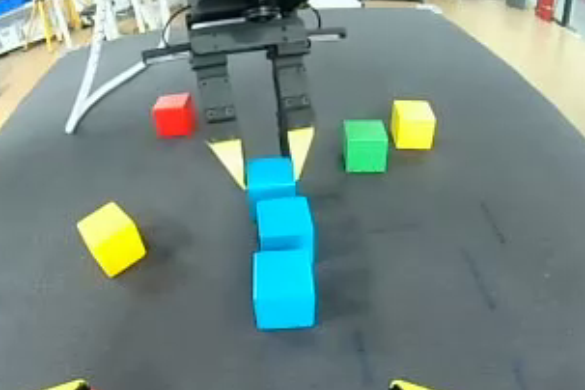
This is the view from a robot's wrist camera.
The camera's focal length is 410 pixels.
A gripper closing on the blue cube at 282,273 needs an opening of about 2.9cm.
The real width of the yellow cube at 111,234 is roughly 3.1cm.
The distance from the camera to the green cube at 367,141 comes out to 27.9cm.
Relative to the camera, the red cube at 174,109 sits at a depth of 34.4cm.
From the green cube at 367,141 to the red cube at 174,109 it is 17.1cm.
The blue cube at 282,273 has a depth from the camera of 20.3cm.
